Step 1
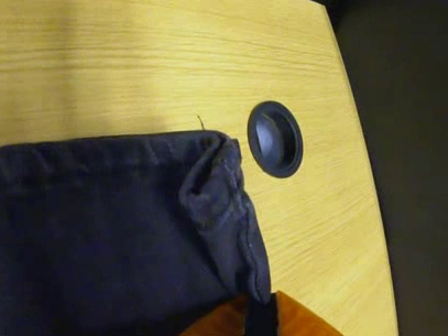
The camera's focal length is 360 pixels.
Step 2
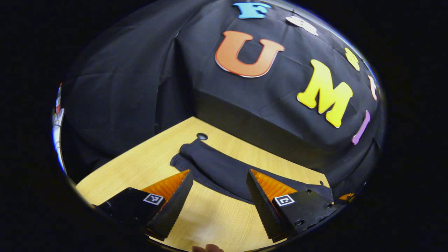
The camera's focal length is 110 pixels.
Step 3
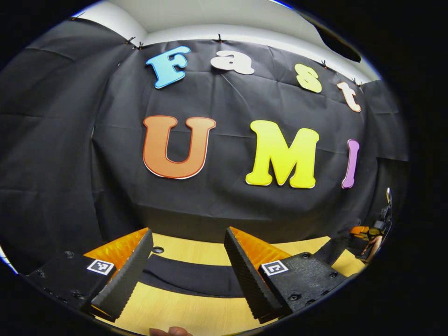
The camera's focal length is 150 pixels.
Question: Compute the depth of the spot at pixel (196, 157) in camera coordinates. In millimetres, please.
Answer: 563

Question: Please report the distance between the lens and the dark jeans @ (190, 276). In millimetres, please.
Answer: 345

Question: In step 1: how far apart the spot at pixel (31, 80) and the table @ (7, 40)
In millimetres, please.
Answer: 26

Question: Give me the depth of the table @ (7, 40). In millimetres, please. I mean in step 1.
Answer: 126

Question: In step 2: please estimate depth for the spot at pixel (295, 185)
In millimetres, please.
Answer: 365

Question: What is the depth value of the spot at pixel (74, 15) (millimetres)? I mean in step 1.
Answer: 151

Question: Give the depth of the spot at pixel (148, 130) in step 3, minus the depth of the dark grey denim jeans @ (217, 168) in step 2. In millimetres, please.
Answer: 221

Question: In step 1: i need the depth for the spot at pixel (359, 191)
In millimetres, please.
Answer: 297

